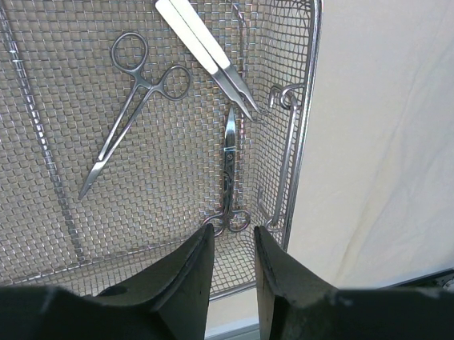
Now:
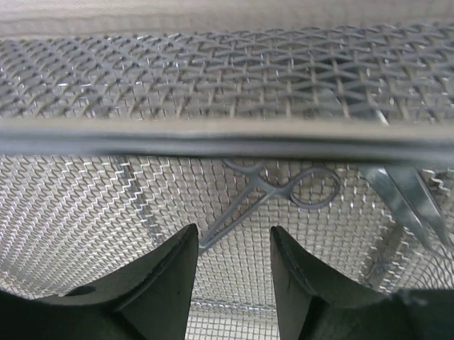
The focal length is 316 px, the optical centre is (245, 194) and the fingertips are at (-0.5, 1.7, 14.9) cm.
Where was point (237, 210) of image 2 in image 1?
[125, 115]
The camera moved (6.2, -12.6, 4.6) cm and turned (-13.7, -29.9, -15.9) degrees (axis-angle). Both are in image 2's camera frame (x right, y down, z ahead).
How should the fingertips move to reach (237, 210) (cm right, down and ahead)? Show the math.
Same point in image 1: (125, 115)
Lens distortion: small
Corrected for the turn = (125, 115) rotated by (13.7, 29.9, 15.9) degrees = (330, 23)
Parallax in y = 23 − 210 = -187 px
Pixels from centre = 23 − 194 = -171 px
Depth = (focal length × move down − pixels from centre × move ahead) / parallax = (316 × (-12.6) − (-171) × 4.6) / (-187) = (-3981.6 − (-786.6)) / (-187) = -3195 / (-187) = 17.1 cm
Right of the camera = (x − centre x) × depth / focal length = (237 − 245) × 17.1 / 316 = -0.4 cm
Down from the camera = (y − centre y) × depth / focal length = (210 − 194) × 17.1 / 316 = 0.9 cm
From the fingertips = (right, down, depth) − fingertips = (-0.4, 0.9, 17.1) − (-0.5, 1.7, 14.9) = (0.1, -0.8, 2.2) cm
Between the fingers? no
